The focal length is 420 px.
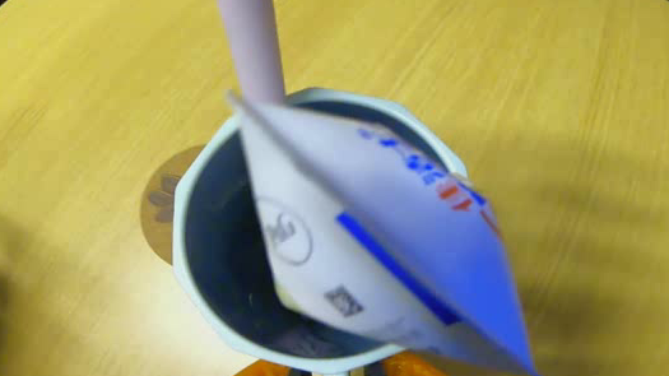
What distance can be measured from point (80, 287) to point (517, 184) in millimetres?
249

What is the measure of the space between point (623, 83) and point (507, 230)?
0.146m

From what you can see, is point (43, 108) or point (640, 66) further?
point (43, 108)

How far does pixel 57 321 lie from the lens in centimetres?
19.2

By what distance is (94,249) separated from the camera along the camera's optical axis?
208mm

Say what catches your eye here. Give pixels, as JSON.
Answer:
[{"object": "pale green ceramic cup", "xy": [232, 301]}, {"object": "white-and-blue toothpaste tube", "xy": [385, 250]}]

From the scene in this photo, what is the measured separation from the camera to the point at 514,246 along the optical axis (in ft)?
0.597

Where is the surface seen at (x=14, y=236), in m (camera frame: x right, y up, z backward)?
(-0.220, -0.041, -0.219)

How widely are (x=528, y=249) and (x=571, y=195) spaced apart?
0.041m

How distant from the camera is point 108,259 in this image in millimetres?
205

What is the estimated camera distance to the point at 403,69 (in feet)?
0.760

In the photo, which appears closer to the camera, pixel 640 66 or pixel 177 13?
pixel 640 66

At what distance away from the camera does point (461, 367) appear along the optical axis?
161mm

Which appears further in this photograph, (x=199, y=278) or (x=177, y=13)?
(x=177, y=13)

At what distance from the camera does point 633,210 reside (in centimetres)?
17.8

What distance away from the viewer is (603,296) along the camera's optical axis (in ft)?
0.541

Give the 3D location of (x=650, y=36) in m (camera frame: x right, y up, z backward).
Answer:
(0.244, 0.129, -0.226)

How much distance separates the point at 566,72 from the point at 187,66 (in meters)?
0.247
